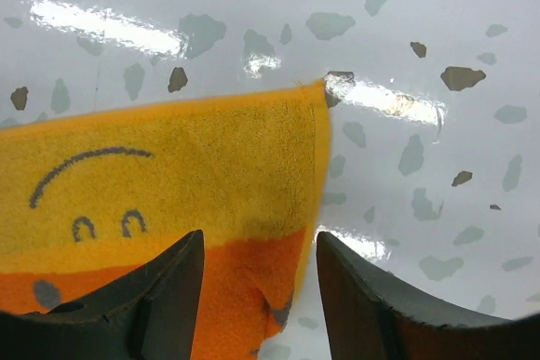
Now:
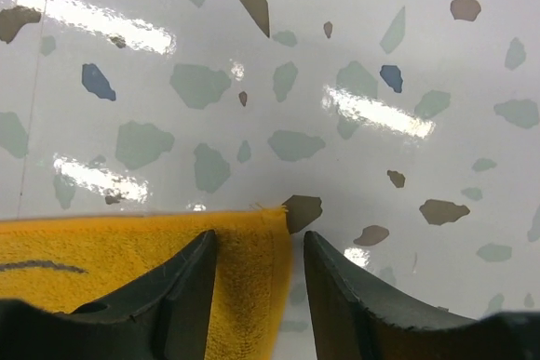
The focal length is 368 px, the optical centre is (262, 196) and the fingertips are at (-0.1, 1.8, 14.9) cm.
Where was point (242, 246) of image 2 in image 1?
[288, 117]
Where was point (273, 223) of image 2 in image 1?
[313, 98]
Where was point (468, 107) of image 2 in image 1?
out of view
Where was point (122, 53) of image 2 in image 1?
out of view
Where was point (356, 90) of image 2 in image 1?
out of view
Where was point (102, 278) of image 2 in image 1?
[167, 161]
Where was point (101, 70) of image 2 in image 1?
out of view
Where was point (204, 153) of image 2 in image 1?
[252, 38]
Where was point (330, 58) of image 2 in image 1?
out of view
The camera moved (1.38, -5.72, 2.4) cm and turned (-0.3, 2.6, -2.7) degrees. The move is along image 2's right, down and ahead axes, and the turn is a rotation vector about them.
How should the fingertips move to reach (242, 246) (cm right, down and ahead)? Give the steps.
Same point in image 1: (288, 117)
Lens distortion: small
With the camera's turn undone = (288, 117) rotated by (0.3, -2.6, 2.7) degrees = (275, 116)
Disparity in y = 116 - 246 = -130 px
Pixels from centre = 116 - 196 = -80 px
Depth = (focal length * move down - pixels from centre * move ahead) / disparity = (368 * (-5.72) - (-80) * 2.4) / (-130) = (-2104.96 - (-192)) / (-130) = -1912.96 / (-130) = 14.7 cm
Right of the camera = (x - centre x) * depth / focal length = (242 - 262) * 14.7 / 368 = -0.8 cm
Down from the camera = (y - centre y) * depth / focal length = (246 - 196) * 14.7 / 368 = 2.0 cm
From the fingertips = (right, down, depth) - fingertips = (-0.8, 2.0, 14.7) - (-0.1, 1.8, 14.9) = (-0.7, 0.2, -0.2) cm
Is that point where the fingertips would close? yes
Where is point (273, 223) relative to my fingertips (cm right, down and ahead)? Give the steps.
Same point in image 1: (313, 98)
Lens distortion: small
With the camera's turn undone = (313, 98) rotated by (0.3, -2.6, 2.7) degrees = (301, 99)
Disparity in y = 99 - 223 = -124 px
Pixels from centre = 99 - 196 = -97 px
Depth = (focal length * move down - pixels from centre * move ahead) / disparity = (368 * (-5.72) - (-97) * 2.4) / (-124) = (-2104.96 - (-232.8)) / (-124) = -1872.16 / (-124) = 15.1 cm
Right of the camera = (x - centre x) * depth / focal length = (273 - 262) * 15.1 / 368 = 0.5 cm
Down from the camera = (y - centre y) * depth / focal length = (223 - 196) * 15.1 / 368 = 1.1 cm
From the fingertips = (right, down, depth) - fingertips = (0.5, 1.1, 15.1) - (-0.1, 1.8, 14.9) = (0.6, -0.7, 0.2) cm
Is that point where the fingertips would close? maybe
